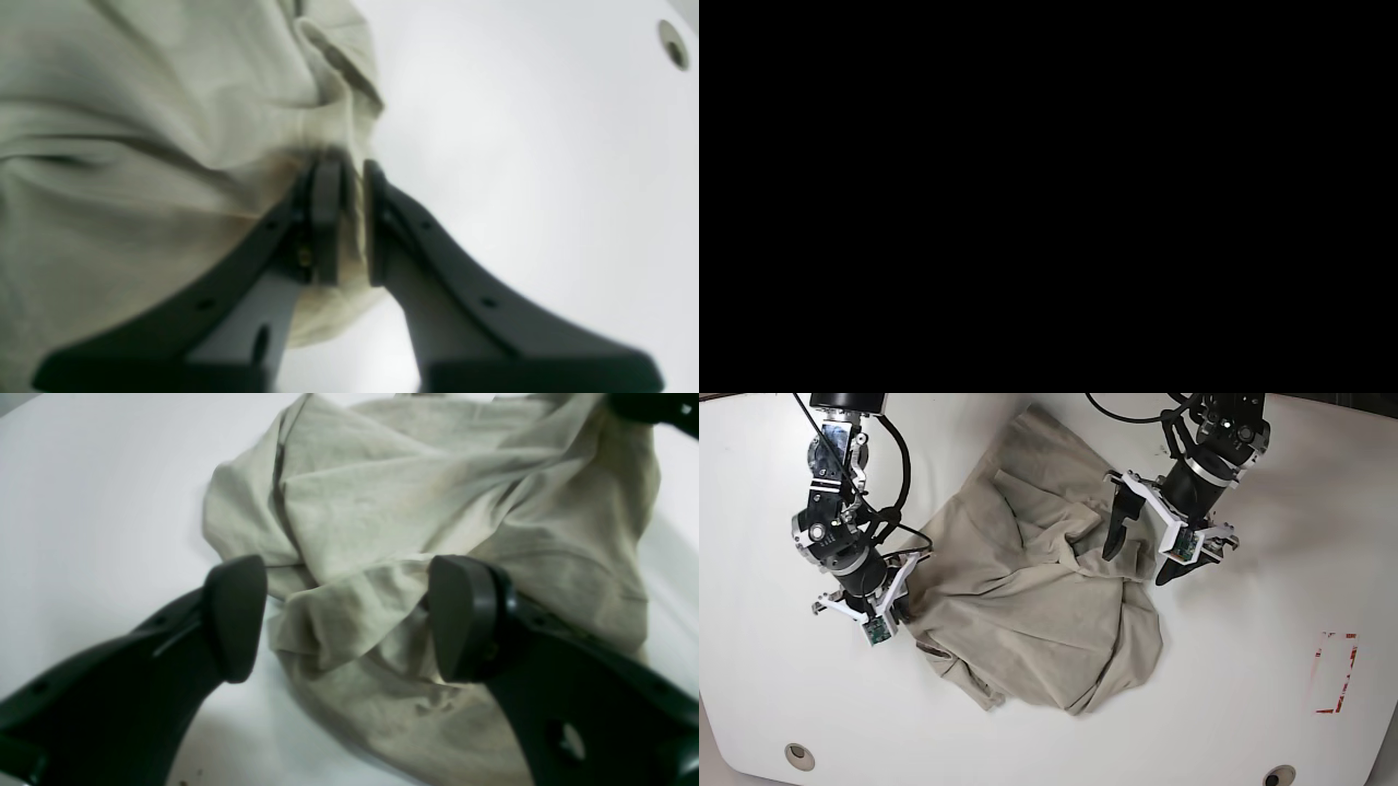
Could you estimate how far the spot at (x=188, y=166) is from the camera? 12.2 cm.
